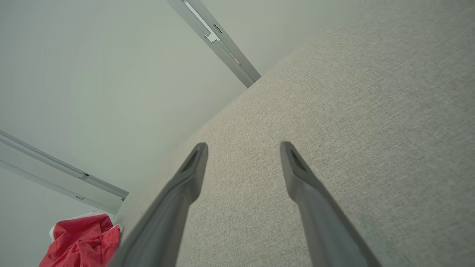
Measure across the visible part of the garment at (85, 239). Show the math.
Real span: about 13.5 cm
Edges: (52, 239), (118, 239)
Apparent span = 118 - 52 = 66 px
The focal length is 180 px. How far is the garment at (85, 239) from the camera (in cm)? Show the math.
Depth = focal length * real span / apparent span = 180 * 13.5 / 66 = 36.8 cm
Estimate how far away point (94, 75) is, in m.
0.70
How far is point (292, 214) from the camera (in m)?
0.18
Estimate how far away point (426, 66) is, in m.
0.17
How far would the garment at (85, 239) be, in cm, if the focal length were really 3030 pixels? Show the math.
Depth = focal length * real span / apparent span = 3030 * 13.5 / 66 = 619.8 cm
